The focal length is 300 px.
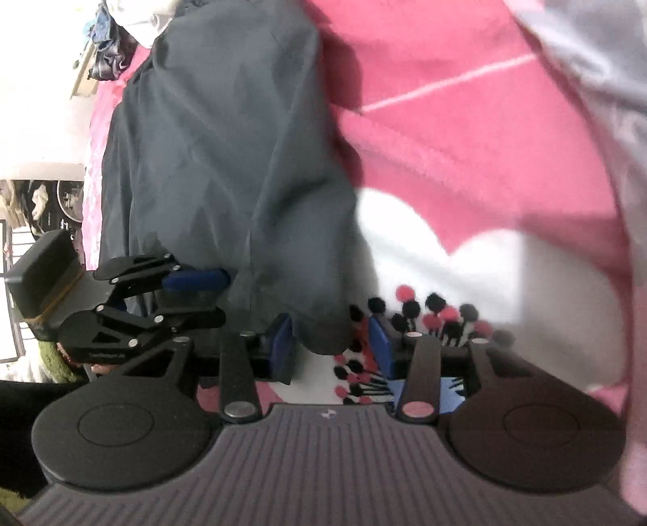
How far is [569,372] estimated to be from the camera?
0.126m

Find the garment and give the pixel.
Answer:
(227, 162)

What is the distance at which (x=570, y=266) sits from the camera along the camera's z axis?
0.124 metres

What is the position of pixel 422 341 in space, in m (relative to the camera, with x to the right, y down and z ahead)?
(0.032, 0.027, 0.098)

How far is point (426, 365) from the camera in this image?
0.080 m

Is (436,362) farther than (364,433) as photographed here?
Yes

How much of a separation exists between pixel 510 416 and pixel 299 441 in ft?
0.143

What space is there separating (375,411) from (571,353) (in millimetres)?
146

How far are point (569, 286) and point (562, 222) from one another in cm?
3.5

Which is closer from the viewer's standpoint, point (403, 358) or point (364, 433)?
point (364, 433)

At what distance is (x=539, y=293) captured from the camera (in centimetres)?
13.6

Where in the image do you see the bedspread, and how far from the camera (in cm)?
(465, 142), 14.7 cm

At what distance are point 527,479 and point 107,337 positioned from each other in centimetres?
22.0

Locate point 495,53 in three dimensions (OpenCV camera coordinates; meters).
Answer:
(0.097, -0.121, 0.124)

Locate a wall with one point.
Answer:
(37, 121)

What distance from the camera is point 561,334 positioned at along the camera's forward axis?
0.424ft

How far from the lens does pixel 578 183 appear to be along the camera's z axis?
0.114 metres

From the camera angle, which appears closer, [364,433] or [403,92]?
[364,433]

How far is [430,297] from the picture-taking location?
0.169 metres

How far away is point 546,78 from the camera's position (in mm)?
112
